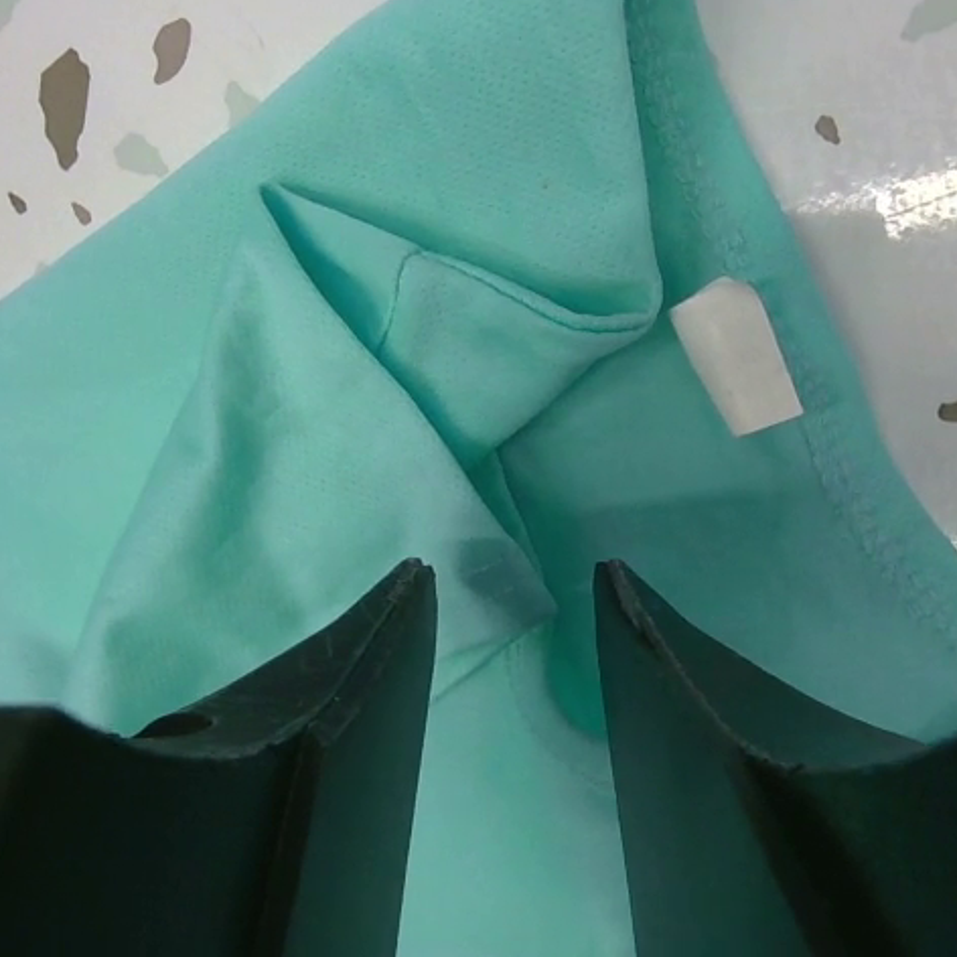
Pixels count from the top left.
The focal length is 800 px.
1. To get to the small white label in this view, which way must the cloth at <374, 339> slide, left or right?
right
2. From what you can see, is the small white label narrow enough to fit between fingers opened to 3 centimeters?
Yes
